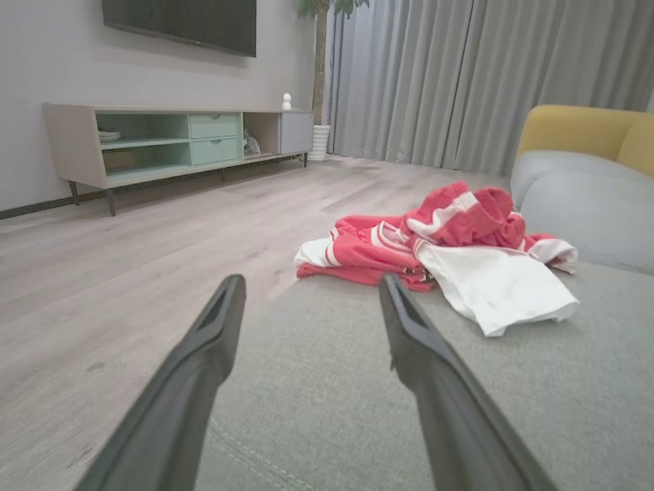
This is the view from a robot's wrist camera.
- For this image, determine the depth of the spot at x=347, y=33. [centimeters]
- 378.5 cm
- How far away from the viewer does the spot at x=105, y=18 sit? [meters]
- 1.619 m
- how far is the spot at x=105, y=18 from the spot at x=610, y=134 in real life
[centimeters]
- 321.1 cm
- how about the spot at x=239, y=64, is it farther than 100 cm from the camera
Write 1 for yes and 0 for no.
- 1
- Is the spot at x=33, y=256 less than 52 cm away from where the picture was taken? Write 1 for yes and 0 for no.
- 0
